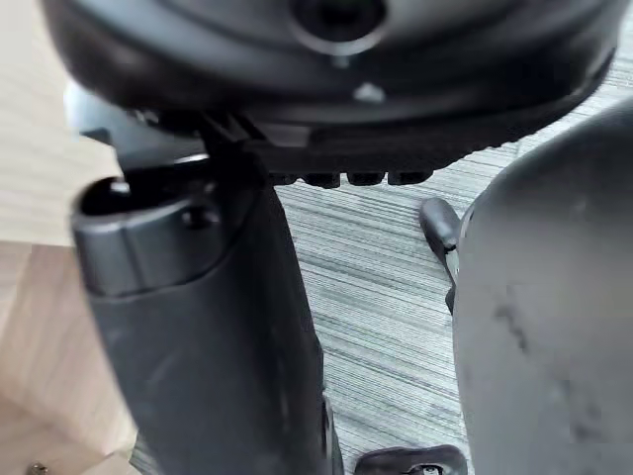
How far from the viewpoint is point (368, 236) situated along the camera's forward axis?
1.894ft

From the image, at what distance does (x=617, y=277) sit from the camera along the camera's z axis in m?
0.08

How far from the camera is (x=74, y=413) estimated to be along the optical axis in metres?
0.59

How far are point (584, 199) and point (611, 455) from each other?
7.1cm

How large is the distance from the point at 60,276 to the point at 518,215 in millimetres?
828

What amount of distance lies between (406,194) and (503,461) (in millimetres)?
501

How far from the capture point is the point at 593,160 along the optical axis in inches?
3.63

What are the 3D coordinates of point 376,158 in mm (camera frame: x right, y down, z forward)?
(13, -21, 75)

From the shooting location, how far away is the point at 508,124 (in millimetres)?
57

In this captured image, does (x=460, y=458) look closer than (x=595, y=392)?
No

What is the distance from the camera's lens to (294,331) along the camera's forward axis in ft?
0.21

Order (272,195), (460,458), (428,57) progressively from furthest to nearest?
(460,458) > (272,195) > (428,57)

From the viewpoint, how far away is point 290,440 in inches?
2.51

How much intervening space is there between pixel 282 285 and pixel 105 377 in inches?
28.85

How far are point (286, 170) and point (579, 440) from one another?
0.11m

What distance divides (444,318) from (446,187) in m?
0.24

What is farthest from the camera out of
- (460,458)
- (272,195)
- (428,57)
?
(460,458)

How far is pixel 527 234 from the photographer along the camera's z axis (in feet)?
0.35

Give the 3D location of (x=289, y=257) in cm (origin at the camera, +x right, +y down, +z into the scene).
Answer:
(-0.8, 0.4, 7.1)

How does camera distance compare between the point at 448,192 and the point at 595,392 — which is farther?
the point at 448,192

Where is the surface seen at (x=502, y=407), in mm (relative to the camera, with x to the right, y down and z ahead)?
(66, 61, 109)

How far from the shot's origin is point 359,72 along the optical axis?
0.04 metres

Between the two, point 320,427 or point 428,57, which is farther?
point 320,427
